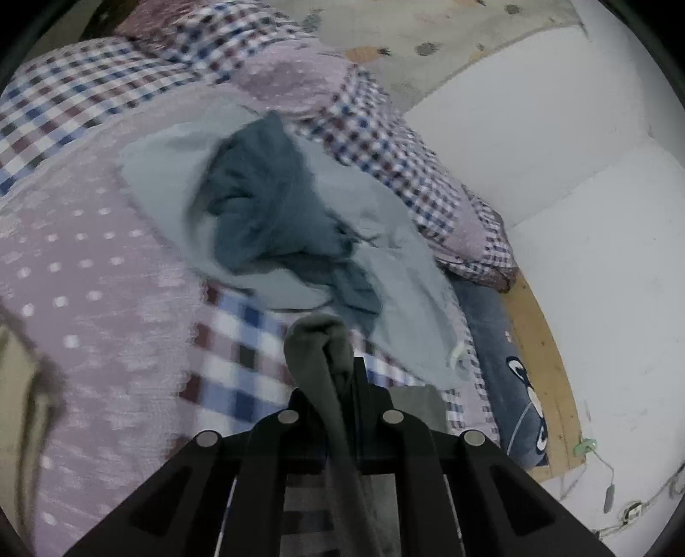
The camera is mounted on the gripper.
**distance camera the point at column 336, row 285**
Around 345 mm.

**Has the point at column 538, row 197 got more than 530 mm of space between it and the camera?**
yes

**Tell me the distance from the viewpoint to the point at column 512, row 290.**
About 1265 mm.

**Is the point at column 392, row 289 at less than 1000 mm from the camera?**
yes

**Give the depth of the point at column 461, row 260 relative to the camera.**
The depth is 1030 mm.

